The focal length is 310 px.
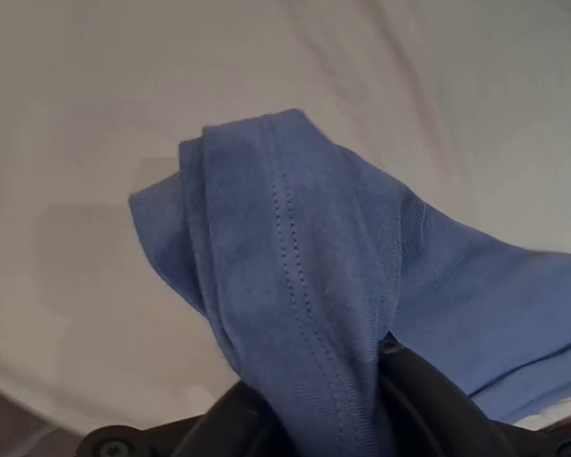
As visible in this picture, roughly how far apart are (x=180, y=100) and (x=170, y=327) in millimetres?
148

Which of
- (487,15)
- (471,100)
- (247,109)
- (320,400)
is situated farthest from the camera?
(487,15)

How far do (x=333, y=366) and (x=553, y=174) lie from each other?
0.377 m

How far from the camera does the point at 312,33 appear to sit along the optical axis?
0.758 ft

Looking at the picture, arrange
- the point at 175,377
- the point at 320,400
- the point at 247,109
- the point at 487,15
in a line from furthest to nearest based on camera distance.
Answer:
the point at 487,15, the point at 247,109, the point at 175,377, the point at 320,400

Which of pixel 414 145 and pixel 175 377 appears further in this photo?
pixel 414 145

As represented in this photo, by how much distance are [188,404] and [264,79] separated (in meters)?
0.230

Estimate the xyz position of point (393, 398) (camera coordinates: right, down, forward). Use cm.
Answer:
(2.5, 4.4, 6.9)

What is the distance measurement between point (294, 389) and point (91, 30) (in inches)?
11.02

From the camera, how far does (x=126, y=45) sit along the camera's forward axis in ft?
0.651

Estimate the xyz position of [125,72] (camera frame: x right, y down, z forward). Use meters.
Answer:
(-0.123, -0.108, 0.197)

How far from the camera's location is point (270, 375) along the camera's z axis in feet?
0.254

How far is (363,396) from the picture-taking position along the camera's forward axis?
7.4cm

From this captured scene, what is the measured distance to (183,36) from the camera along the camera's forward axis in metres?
0.208

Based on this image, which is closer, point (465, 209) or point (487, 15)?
point (465, 209)

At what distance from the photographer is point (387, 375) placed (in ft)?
0.252

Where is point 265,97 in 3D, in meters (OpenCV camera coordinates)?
(-0.017, -0.094, 0.215)

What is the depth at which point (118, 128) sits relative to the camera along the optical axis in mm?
193

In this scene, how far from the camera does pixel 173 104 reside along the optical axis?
0.202 m

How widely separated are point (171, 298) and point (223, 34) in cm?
19.6

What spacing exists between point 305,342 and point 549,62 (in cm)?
56.0

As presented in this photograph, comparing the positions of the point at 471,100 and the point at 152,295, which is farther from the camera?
the point at 471,100

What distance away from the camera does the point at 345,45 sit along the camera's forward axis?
0.236 metres
